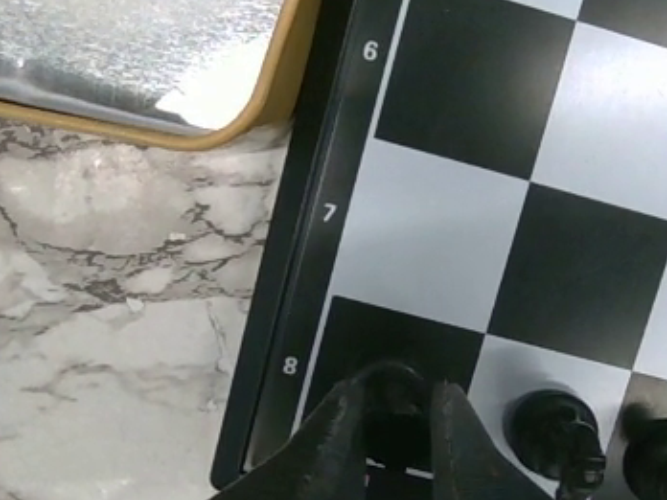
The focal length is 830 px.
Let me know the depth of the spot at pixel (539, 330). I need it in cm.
Depth: 16.4 centimetres.

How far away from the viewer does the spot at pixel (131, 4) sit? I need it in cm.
The depth is 17.4 centimetres.

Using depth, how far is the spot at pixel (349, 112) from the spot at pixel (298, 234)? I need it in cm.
approx 2.6 centimetres

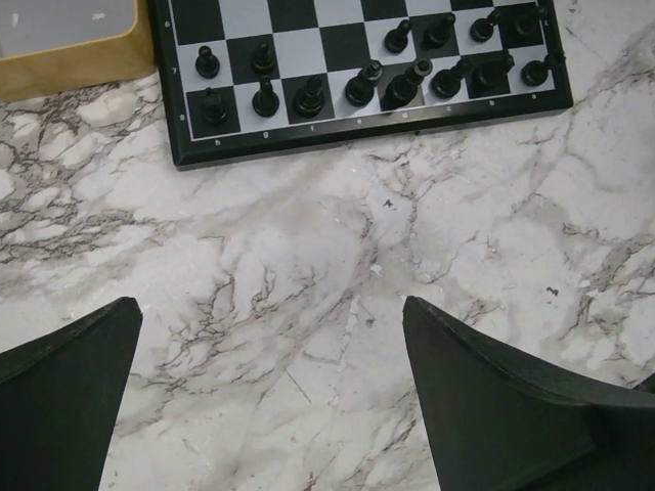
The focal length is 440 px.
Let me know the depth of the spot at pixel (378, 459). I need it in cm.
Depth: 30.7 centimetres.

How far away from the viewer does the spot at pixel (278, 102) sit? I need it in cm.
The depth is 29.2 centimetres.

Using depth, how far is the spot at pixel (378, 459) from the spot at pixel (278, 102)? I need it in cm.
approx 25.2 centimetres

